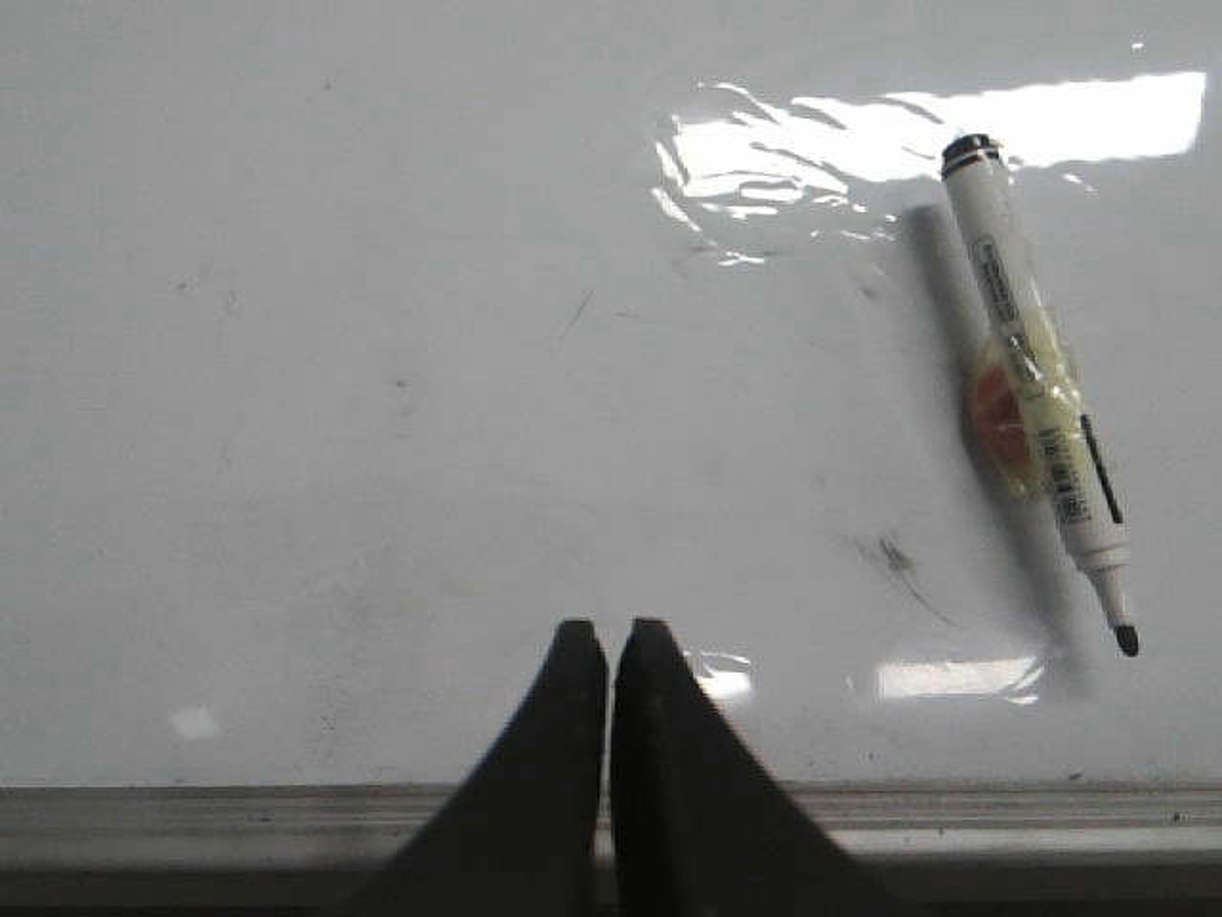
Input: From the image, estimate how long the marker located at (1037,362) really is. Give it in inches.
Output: 5.4 in
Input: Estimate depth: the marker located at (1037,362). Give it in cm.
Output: 24.2 cm
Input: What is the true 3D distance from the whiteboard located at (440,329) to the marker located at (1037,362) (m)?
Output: 0.159 m
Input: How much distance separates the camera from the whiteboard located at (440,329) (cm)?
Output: 26.6 cm
